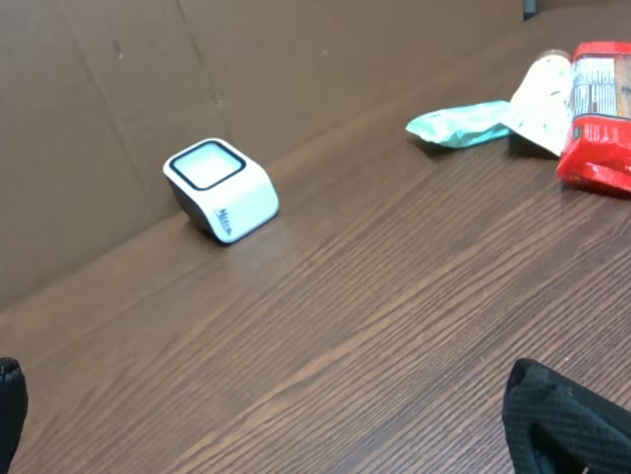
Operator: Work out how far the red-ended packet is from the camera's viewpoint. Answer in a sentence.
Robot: The z-distance from the camera to the red-ended packet is 362 millimetres.
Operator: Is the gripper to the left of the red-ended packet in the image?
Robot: yes
